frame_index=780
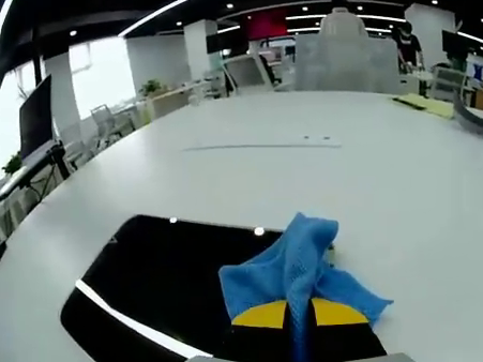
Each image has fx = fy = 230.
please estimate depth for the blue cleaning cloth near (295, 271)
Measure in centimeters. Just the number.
11.0
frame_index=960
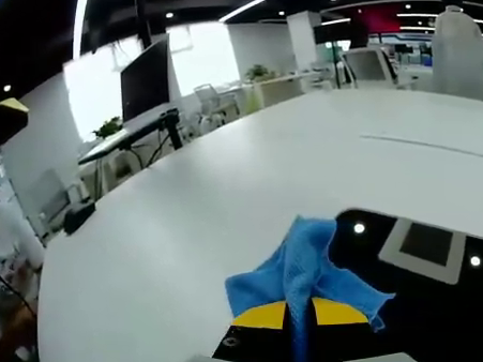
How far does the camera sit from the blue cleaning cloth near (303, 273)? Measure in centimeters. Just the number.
11.2
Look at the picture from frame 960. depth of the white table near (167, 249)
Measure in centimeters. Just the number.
22.4
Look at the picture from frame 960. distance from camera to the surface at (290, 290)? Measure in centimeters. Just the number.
10.6
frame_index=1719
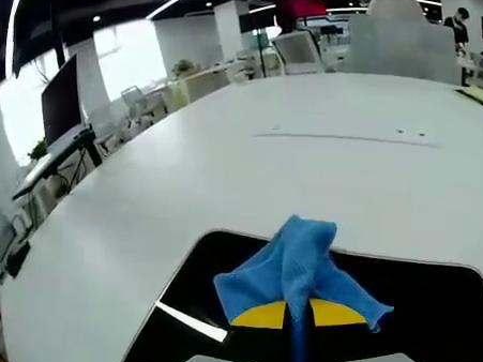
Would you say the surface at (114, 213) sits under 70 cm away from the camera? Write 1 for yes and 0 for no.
1
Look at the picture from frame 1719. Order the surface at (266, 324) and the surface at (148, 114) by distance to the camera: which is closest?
surface at (266, 324)
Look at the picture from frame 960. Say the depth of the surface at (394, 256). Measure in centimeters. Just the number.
12.2
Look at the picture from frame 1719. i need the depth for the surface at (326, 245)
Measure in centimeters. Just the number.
12.3
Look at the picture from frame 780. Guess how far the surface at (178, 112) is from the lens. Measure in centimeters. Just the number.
93.8
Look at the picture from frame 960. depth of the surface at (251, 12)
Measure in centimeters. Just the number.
455.3
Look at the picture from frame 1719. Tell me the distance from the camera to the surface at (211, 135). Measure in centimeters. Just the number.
42.7
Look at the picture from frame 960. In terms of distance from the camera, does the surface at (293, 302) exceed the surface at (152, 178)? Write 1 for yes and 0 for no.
0
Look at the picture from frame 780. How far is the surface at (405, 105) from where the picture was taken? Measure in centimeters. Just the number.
52.6
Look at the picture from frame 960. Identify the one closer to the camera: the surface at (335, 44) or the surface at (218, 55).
surface at (335, 44)
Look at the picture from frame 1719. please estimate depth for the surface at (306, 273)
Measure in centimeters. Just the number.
10.8
